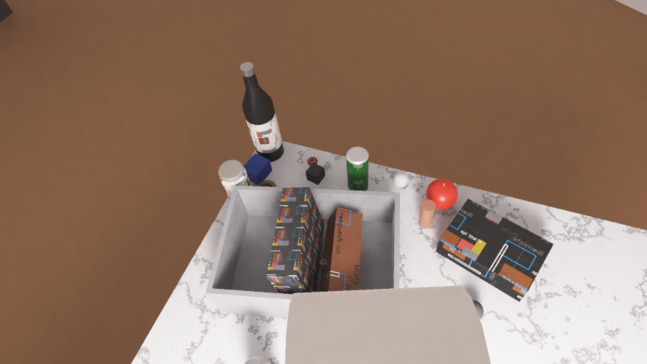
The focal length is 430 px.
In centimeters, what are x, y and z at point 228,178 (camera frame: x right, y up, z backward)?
(-22.0, 0.9, -100.5)

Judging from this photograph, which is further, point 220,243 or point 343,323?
point 220,243

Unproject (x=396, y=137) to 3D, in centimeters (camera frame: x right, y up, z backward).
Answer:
(38.1, 23.3, -227.8)

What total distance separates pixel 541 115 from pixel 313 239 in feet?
6.043

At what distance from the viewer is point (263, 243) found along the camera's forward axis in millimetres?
1046

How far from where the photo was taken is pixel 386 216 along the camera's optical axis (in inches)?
40.56

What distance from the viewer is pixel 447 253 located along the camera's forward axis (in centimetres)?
97.4

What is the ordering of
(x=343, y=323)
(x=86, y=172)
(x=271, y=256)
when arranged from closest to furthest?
(x=343, y=323), (x=271, y=256), (x=86, y=172)

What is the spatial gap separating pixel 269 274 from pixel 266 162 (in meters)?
0.383

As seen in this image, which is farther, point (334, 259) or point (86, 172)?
point (86, 172)

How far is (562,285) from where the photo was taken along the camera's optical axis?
935 millimetres

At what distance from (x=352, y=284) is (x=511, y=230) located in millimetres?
373

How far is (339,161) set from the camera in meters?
1.176

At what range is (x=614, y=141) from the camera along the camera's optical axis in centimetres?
215.4

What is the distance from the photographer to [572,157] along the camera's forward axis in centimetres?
211.9

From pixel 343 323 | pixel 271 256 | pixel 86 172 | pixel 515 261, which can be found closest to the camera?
pixel 343 323

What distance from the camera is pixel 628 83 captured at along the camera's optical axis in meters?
2.368

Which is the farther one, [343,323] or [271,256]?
[271,256]

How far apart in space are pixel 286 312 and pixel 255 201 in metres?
0.273

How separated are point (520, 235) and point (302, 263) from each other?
48.1 cm

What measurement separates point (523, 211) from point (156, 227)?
1650 millimetres

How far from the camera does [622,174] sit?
204.1cm

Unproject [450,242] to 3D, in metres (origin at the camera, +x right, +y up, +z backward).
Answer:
(0.277, -0.132, -0.947)
